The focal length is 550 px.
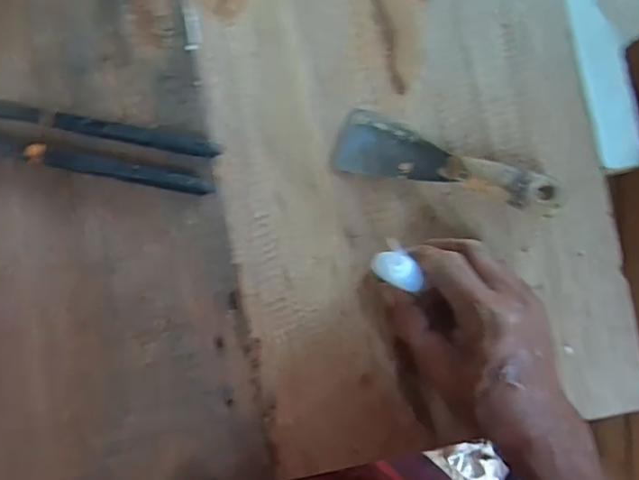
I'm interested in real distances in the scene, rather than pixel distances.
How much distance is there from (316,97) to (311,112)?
0.011 meters

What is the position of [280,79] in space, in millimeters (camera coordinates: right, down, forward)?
(-28, -118, 406)

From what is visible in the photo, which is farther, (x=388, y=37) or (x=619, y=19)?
(x=619, y=19)

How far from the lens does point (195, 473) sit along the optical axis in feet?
1.265

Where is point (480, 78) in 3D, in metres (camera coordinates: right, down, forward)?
(0.120, -0.119, 0.400)

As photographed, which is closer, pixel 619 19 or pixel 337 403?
pixel 337 403

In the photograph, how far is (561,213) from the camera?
39.0cm

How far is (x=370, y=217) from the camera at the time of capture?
39.9 centimetres

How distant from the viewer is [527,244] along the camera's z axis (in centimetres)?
39.0

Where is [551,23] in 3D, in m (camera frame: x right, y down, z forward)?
(0.175, -0.163, 0.403)

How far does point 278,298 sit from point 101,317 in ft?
0.405

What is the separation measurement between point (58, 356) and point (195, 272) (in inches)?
4.36

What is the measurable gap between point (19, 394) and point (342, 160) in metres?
0.278

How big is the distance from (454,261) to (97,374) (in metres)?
0.258

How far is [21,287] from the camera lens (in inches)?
15.60

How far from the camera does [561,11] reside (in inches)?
15.86

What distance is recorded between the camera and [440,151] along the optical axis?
0.391m

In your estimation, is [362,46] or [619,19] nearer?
[362,46]

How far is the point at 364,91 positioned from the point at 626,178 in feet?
2.911

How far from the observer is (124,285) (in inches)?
15.53

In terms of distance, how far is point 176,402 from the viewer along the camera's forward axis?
388mm
